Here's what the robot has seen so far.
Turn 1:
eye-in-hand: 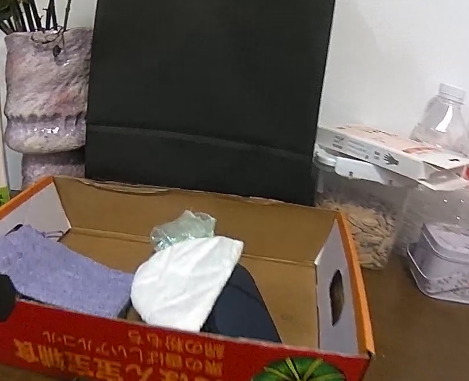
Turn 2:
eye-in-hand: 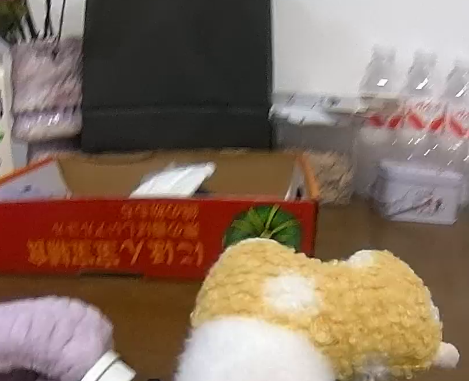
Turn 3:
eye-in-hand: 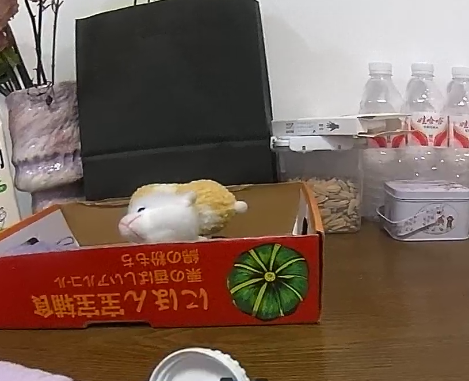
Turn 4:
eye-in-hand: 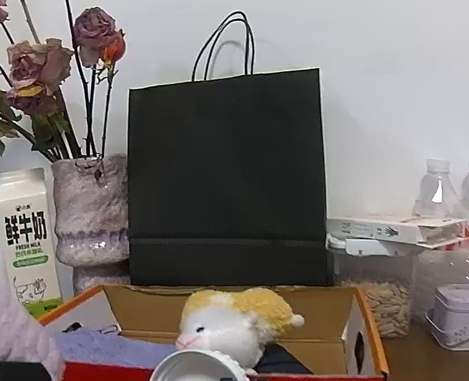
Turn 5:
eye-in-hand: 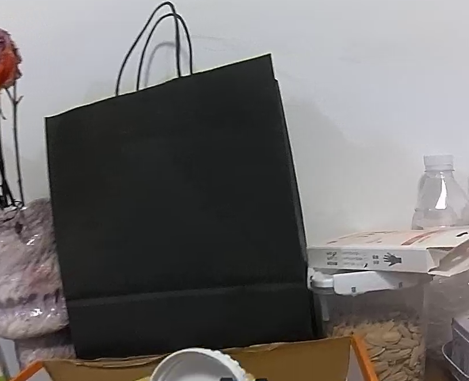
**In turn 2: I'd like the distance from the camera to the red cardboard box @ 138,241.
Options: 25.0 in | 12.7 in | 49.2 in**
12.7 in

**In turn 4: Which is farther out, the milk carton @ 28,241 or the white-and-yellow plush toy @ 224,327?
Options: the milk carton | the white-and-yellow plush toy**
the milk carton

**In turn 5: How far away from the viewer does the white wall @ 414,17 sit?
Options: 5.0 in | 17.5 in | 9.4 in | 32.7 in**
17.5 in

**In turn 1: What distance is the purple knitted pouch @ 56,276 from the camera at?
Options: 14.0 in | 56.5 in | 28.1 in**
14.0 in

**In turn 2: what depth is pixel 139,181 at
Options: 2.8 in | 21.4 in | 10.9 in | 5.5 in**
21.4 in

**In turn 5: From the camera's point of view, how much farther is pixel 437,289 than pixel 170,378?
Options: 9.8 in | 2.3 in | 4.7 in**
9.8 in

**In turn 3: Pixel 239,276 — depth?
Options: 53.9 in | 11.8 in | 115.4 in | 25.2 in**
11.8 in

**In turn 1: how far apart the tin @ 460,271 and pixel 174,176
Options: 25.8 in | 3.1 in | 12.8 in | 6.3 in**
12.8 in

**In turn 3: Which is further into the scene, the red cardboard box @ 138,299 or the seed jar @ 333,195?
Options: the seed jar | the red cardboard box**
the seed jar

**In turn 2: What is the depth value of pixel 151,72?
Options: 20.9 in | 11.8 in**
20.9 in

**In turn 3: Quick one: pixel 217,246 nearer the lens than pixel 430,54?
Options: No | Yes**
Yes

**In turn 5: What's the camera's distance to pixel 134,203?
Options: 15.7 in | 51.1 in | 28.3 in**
15.7 in

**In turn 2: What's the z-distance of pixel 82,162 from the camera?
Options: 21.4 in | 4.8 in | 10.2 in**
21.4 in

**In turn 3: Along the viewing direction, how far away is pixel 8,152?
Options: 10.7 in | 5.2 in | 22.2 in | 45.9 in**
22.2 in

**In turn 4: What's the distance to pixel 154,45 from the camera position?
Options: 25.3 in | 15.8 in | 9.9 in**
25.3 in

